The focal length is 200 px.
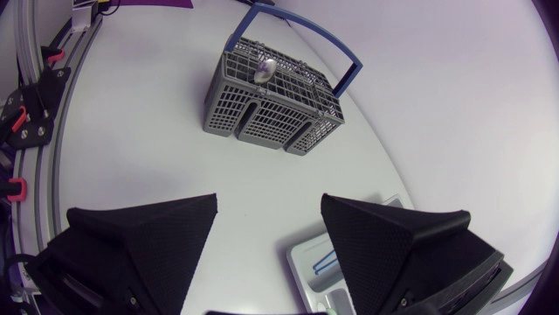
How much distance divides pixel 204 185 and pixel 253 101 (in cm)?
14.0

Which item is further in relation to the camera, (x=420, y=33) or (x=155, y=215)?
(x=420, y=33)

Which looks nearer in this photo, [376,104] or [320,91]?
[320,91]

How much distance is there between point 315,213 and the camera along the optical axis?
13.44 inches

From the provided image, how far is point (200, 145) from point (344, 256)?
0.275 metres

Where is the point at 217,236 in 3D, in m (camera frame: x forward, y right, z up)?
(0.239, -0.071, -0.119)

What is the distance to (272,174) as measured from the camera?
34.3cm

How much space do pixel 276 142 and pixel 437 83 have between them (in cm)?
60.1

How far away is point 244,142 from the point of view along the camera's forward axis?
353 millimetres

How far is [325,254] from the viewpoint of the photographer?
29.9 centimetres

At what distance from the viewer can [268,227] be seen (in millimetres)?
283

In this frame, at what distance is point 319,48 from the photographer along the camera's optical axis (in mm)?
846

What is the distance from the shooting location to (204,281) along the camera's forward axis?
19.6 cm

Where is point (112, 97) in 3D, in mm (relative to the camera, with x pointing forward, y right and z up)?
(255, -277, 87)

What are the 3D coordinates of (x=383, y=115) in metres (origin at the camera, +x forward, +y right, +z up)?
(0.664, 0.423, 0.119)

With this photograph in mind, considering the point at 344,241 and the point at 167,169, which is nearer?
the point at 344,241

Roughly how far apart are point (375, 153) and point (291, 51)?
1.633ft

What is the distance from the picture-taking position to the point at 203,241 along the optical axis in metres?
0.089

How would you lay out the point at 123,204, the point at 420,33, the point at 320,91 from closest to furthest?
the point at 123,204, the point at 320,91, the point at 420,33

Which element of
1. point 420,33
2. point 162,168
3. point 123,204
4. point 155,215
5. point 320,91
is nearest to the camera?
point 155,215

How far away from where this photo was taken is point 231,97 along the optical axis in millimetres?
272

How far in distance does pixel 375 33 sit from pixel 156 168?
83.9cm

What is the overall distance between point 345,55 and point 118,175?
86.8cm
